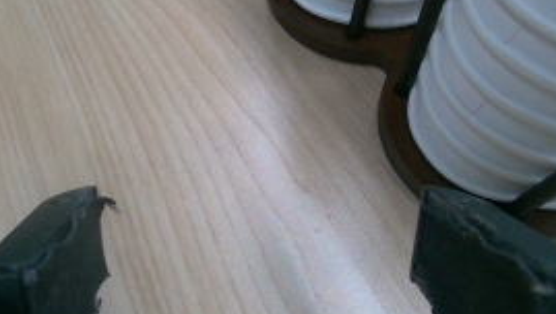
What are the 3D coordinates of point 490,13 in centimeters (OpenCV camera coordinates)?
(5.7, -3.9, 13.3)

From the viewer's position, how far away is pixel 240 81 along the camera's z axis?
0.219m

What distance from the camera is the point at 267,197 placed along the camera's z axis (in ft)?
0.617

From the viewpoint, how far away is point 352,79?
219mm

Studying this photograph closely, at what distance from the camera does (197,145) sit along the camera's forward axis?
200 mm

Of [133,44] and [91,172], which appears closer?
[91,172]

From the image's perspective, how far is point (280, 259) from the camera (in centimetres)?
17.4

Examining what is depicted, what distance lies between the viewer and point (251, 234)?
0.179 metres

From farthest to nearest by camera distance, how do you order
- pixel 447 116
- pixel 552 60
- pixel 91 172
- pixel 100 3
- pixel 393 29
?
pixel 100 3
pixel 393 29
pixel 91 172
pixel 447 116
pixel 552 60

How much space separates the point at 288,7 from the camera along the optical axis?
227mm

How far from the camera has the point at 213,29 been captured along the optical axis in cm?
23.6

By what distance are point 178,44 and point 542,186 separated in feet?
0.557

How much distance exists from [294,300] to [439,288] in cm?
8.4

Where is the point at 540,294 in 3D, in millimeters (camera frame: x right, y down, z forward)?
(37, 20, 67)

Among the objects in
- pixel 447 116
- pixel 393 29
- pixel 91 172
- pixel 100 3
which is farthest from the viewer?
pixel 100 3

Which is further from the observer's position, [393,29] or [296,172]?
[393,29]

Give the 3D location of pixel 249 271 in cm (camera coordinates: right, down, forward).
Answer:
(-1.1, 4.4, 17.1)

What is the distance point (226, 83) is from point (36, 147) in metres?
0.095

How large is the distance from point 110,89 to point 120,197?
6.0 centimetres

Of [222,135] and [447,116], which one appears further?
[222,135]

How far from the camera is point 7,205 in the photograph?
0.604 ft

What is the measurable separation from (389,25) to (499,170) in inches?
3.48
